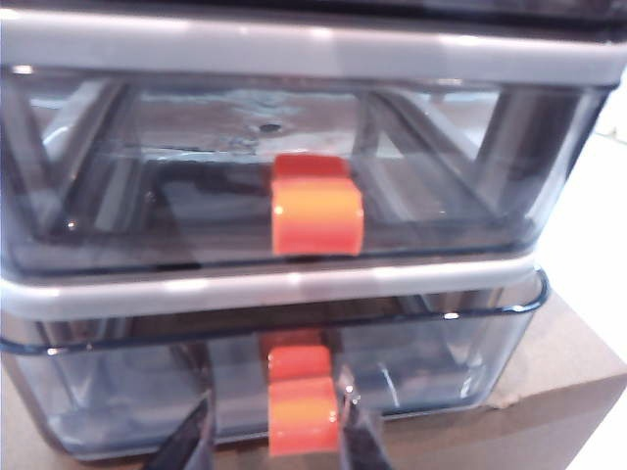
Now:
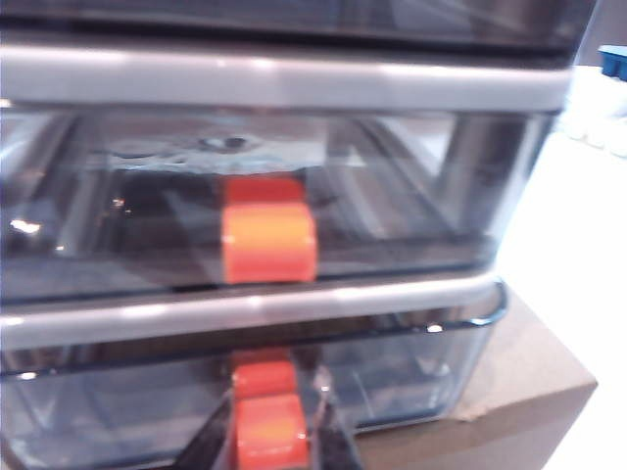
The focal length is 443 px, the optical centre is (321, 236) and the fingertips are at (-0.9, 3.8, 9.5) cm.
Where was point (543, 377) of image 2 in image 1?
[577, 367]
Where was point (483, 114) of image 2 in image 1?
[534, 86]
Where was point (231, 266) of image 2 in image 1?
[279, 238]
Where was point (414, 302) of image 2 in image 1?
[452, 282]
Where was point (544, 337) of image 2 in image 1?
[578, 328]
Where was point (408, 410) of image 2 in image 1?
[439, 398]
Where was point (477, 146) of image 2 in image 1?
[523, 122]
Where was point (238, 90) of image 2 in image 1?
[294, 59]
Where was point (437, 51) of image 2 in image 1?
[491, 22]
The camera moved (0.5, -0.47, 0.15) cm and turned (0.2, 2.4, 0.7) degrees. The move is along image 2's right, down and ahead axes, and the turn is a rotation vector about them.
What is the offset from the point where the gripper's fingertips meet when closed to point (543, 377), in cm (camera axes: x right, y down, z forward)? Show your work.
In image 1: (577, 367)
Lens distortion: small
Corrected for the turn = (577, 367) rotated by (-0.2, -2.4, -0.7) degrees = (555, 363)
Parallax in y = 363 − 377 = -14 px
Pixels from centre = 363 − 236 = 127 px
Depth = (focal length × move down − pixels from centre × move ahead) / parallax = (443 × (-0.47) − 127 × 0.15) / (-14) = (-208.21 − 19.05) / (-14) = -227.26 / (-14) = 16.2 cm
Right of the camera = (x − centre x) × depth / focal length = (543 − 321) × 16.2 / 443 = 8.1 cm
Down from the camera = (y − centre y) × depth / focal length = (377 − 236) × 16.2 / 443 = 5.2 cm
Offset = (right, down, depth) − fingertips = (8.1, 5.2, 16.2) − (-0.9, 3.8, 9.5) = (9.0, 1.4, 6.7) cm
Between the fingers? no
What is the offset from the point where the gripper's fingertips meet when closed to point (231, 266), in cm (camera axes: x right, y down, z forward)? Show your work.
In image 1: (279, 238)
Lens distortion: small
Corrected for the turn = (279, 238) rotated by (-0.2, -2.4, -0.7) degrees = (260, 240)
Parallax in x = 260 − 231 = 29 px
Pixels from centre = 260 − 321 = -61 px
Depth = (focal length × move right − pixels from centre × move ahead) / parallax = (443 × 0.5 − (-61) × 0.15) / 29 = (221.5 − (-9.15)) / 29 = 230.65 / 29 = 8.0 cm
Right of the camera = (x − centre x) × depth / focal length = (231 − 321) × 8.0 / 443 = -1.6 cm
Down from the camera = (y − centre y) × depth / focal length = (266 − 236) × 8.0 / 443 = 0.5 cm
Offset = (right, down, depth) − fingertips = (-1.6, 0.5, 8.0) − (-0.9, 3.8, 9.5) = (-0.7, -3.3, -1.5) cm
Between the fingers? no
